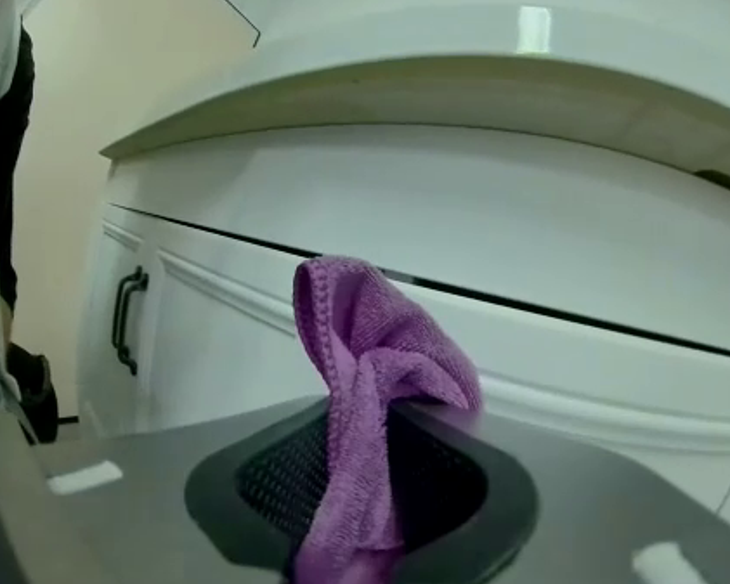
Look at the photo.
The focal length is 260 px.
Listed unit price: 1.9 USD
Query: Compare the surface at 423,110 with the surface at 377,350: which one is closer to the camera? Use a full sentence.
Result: The nearer to the camera, of the surface at 423,110 and the surface at 377,350, is the surface at 377,350.
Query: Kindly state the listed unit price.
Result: 1.9 USD
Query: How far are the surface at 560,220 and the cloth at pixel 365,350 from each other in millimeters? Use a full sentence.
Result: distance from the surface at 560,220 to the cloth at pixel 365,350 is roughly 113mm
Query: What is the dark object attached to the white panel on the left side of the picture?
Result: It is a dark handle on a cabinet door.
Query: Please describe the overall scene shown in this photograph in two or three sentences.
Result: The view shows white cabinetry with a dark handle on the left, beneath an overhanging pale surface. In the foreground, a purple cloth is held upright in front of a dark, textured gripper component mounted on a grey surface. Part of a dark shape is visible along the left edge, against a beige wall.
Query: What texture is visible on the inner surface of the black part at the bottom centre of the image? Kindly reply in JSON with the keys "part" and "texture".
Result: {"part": "inner surface of the black part", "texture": "small, closely spaced raised bumps"}
